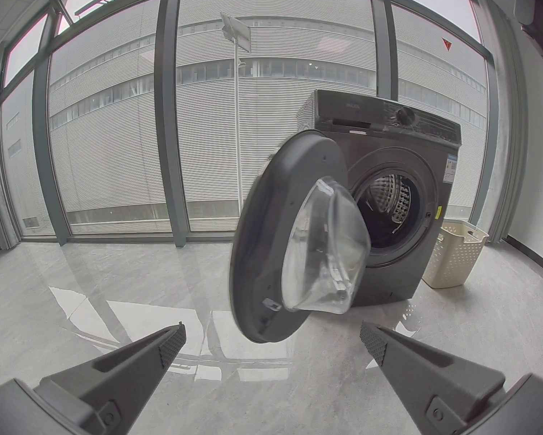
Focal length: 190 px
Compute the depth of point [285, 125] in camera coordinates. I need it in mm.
1180 mm

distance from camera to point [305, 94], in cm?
110.9 cm

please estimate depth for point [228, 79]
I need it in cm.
105.8 cm

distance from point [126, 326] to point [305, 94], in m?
1.630 m

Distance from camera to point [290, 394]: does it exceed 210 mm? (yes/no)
yes

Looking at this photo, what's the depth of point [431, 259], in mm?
841 mm

